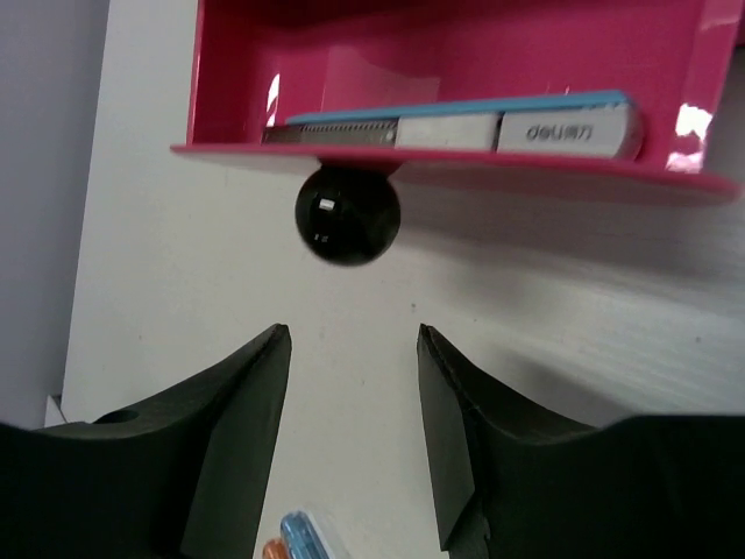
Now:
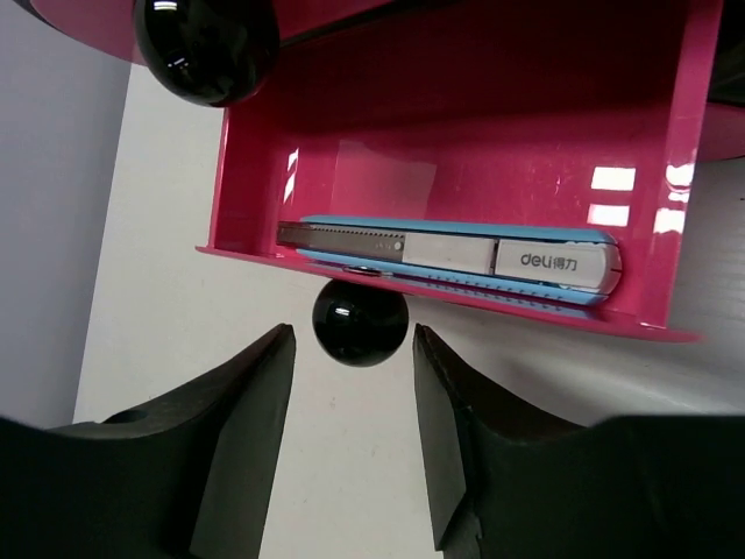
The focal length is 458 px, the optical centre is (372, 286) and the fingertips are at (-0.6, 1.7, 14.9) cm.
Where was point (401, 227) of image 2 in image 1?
[393, 115]
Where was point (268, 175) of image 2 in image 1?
[251, 74]
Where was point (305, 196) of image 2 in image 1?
[291, 98]
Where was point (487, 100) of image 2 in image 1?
out of view
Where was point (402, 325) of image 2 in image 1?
[393, 225]
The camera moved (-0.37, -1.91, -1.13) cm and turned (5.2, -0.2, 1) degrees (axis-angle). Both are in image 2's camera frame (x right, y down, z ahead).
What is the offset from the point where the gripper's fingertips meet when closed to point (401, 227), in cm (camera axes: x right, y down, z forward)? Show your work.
Same point in image 1: (393, 115)
Lens distortion: small
With the camera's turn undone = (393, 115) rotated by (-5.2, 0.2, -1) degrees = (391, 161)
Shift in y = 161 - 227 = -66 px
Pixels from centre = 161 - 286 = -125 px
Depth = (focal length × move down - pixels from centre × move ahead) / shift = (458 × (-1.91) - (-125) × (-1.13)) / (-66) = (-874.78 - 141.25) / (-66) = -1016.03 / (-66) = 15.4 cm
Right of the camera = (x - centre x) × depth / focal length = (401 - 372) × 15.4 / 458 = 1.0 cm
Down from the camera = (y - centre y) × depth / focal length = (227 - 286) × 15.4 / 458 = -2.0 cm
Offset = (right, down, depth) - fingertips = (1.0, -2.0, 15.4) - (-0.6, 1.7, 14.9) = (1.6, -3.7, 0.5) cm
Would the fingertips close on that exact spot? no
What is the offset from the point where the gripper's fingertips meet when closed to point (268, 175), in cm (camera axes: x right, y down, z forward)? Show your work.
Same point in image 1: (251, 74)
Lens distortion: small
With the camera's turn undone = (251, 74) rotated by (-5.2, 0.2, -1) degrees = (254, 125)
Shift in y = 125 - 175 = -50 px
Pixels from centre = 125 - 286 = -161 px
Depth = (focal length × move down - pixels from centre × move ahead) / shift = (458 × (-1.91) - (-161) × (-1.13)) / (-50) = (-874.78 - 181.93) / (-50) = -1056.71 / (-50) = 21.1 cm
Right of the camera = (x - centre x) × depth / focal length = (268 - 372) × 21.1 / 458 = -4.8 cm
Down from the camera = (y - centre y) × depth / focal length = (175 - 286) × 21.1 / 458 = -5.1 cm
Offset = (right, down, depth) - fingertips = (-4.8, -5.1, 21.1) - (-0.6, 1.7, 14.9) = (-4.2, -6.8, 6.2) cm
Would the fingertips close on that exact spot? no
